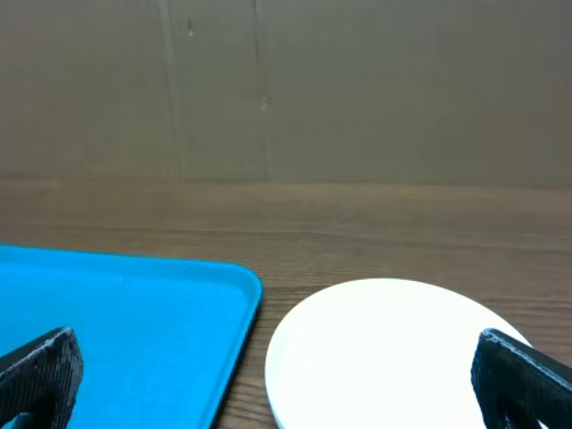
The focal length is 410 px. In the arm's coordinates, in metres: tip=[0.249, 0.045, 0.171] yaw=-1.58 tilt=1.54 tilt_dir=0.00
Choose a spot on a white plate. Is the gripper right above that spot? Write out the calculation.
White plate: at (375, 341)
Going straight down, the gripper lands: below the image
Offset right in the image ≈ 0.066 m
Offset up in the image ≈ 0.176 m
Image right, in the arm's axes = (cos(yaw), sin(yaw)) = (cos(-1.58), sin(-1.58)) = (-0.009, -1.000)
Image up, in the arm's axes = (-sin(yaw), cos(yaw)) = (1.000, -0.009)
Move = offset right × image right + offset up × image up = 0.066 × (-0.009, -1.000) + 0.176 × (1.000, -0.009) = (0.175, -0.068) m
Target = tip + move = (0.249, 0.045) + (0.175, -0.068) = (0.424, -0.023) m
Distance to move = √(0.175² + (-0.068)²) = 0.188 m
Lined up (within 0.02 m)? 0.188 ≥ 0.02, so no
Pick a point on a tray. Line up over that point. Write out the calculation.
Tray: at (158, 313)
Going straight down, the gripper lands: below the image
Offset right in the image ≈ -0.124 m
Offset up in the image ≈ 0.228 m
Image right, in the arm's axes = (cos(yaw), sin(yaw)) = (cos(-1.58), sin(-1.58)) = (-0.009, -1.000)
Image up, in the arm's axes = (-sin(yaw), cos(yaw)) = (1.000, -0.009)
Move = offset right × image right + offset up × image up = -0.124 × (-0.009, -1.000) + 0.228 × (1.000, -0.009) = (0.229, 0.122) m
Target = tip + move = (0.249, 0.045) + (0.229, 0.122) = (0.478, 0.167) m
Distance to move = √(0.229² + 0.122²) = 0.259 m
Lined up already (within 0.02 m)? 0.259 ≥ 0.02, so no
